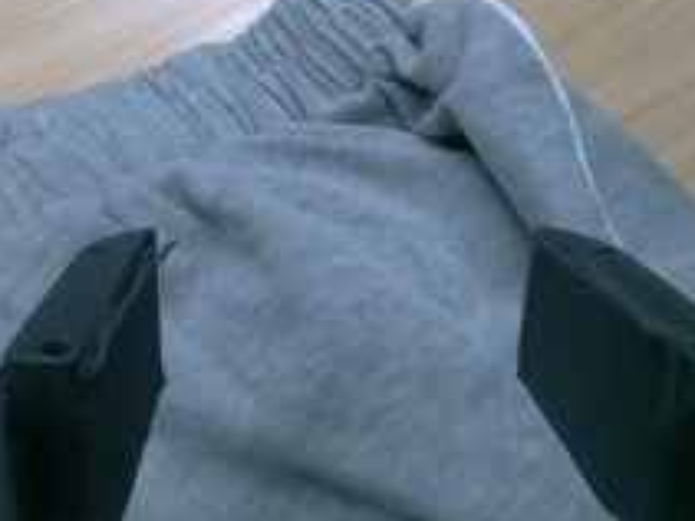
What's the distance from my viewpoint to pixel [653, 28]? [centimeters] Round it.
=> roughly 29 centimeters
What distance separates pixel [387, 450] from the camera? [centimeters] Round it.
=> roughly 14 centimeters
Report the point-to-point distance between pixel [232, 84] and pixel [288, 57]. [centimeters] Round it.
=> roughly 2 centimeters
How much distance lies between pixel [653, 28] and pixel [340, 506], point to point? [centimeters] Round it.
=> roughly 24 centimeters
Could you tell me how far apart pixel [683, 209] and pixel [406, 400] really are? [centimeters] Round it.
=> roughly 8 centimeters
